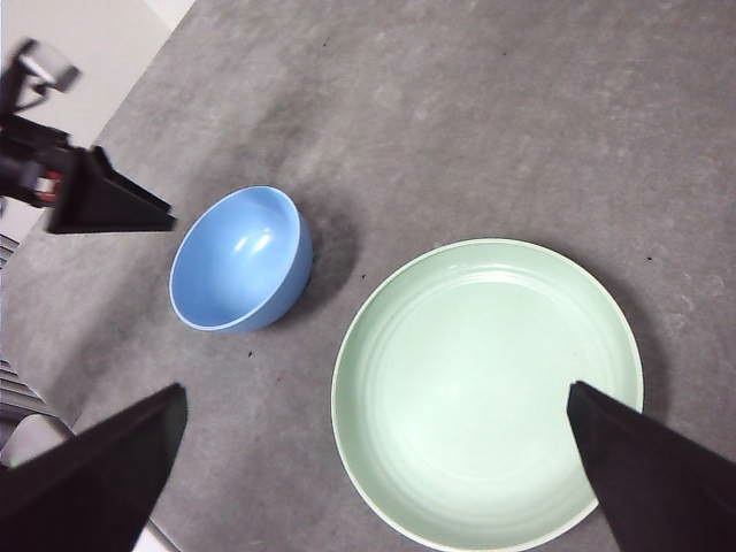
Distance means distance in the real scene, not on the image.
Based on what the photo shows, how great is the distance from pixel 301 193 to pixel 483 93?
0.635 ft

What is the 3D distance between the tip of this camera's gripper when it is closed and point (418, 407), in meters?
0.24

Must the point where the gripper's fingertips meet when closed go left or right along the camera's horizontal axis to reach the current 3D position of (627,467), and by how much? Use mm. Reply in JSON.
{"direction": "right", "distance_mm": 46}

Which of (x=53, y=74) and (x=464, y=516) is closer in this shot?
(x=464, y=516)

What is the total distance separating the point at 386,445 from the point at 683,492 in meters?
0.28

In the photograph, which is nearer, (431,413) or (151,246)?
(431,413)

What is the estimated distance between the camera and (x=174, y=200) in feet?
1.98

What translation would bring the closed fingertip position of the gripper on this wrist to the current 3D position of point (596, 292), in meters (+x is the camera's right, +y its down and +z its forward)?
(0.132, -0.019, 0.193)

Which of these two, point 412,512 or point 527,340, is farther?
point 527,340

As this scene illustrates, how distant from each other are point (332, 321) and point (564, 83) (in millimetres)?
271

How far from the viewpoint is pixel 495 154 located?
1.394ft

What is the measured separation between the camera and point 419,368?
36.8cm

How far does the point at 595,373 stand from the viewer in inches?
12.54

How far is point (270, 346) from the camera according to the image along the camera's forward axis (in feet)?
1.46

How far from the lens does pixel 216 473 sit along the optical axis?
413 mm

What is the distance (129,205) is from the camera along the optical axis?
0.39 meters

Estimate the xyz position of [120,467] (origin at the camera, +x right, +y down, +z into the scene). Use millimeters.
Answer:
(-47, 36, 96)

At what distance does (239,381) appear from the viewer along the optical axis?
44.4 cm

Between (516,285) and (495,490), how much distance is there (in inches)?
5.25

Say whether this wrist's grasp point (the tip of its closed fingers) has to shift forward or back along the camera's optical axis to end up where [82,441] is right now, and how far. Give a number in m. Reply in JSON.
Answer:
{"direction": "back", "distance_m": 0.030}

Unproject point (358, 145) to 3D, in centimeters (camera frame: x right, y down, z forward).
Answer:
(-1.9, -12.6, 50.4)

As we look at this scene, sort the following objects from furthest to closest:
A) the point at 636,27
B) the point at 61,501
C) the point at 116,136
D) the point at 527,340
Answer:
the point at 116,136 > the point at 636,27 > the point at 527,340 > the point at 61,501

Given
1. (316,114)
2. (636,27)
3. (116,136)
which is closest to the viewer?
(636,27)

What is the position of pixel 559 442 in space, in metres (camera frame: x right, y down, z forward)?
(0.108, 0.100, 0.310)

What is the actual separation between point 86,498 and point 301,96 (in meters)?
0.55

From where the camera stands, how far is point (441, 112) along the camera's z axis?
47.3cm

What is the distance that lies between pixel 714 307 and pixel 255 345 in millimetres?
341
